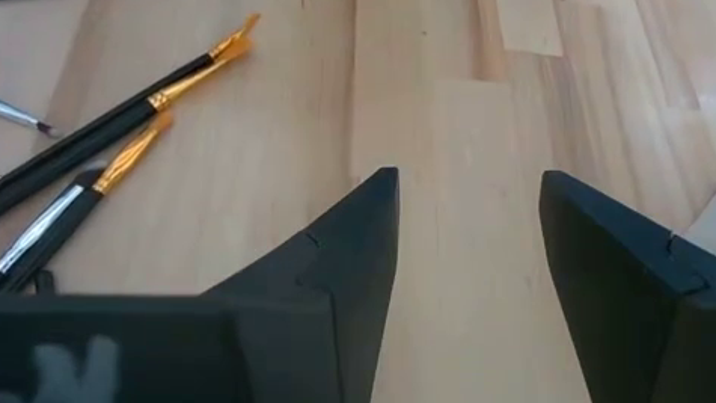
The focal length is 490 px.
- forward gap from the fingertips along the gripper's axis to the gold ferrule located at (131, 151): 0.10m
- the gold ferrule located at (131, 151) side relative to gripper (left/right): left
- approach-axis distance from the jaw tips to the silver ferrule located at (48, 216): 0.08m
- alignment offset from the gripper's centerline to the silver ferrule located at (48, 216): 0.17m to the left and 0.04m down
